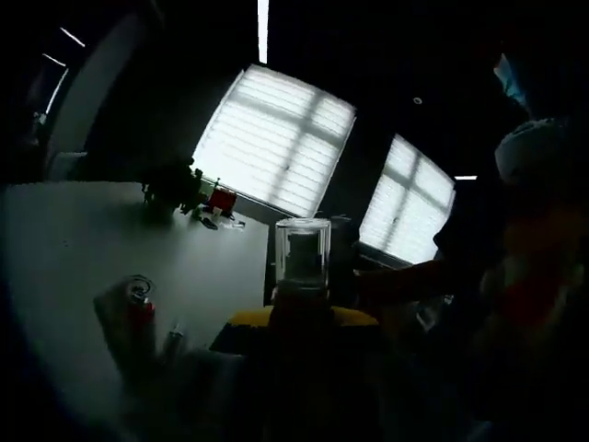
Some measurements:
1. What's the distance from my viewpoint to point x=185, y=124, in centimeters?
204.7 centimeters
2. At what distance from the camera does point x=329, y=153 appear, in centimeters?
249.2 centimeters
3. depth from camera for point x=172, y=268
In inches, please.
19.6 inches
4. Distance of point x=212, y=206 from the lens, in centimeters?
141.1 centimeters
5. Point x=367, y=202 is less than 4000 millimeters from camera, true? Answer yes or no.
Yes
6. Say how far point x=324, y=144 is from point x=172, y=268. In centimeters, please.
241.2 centimeters
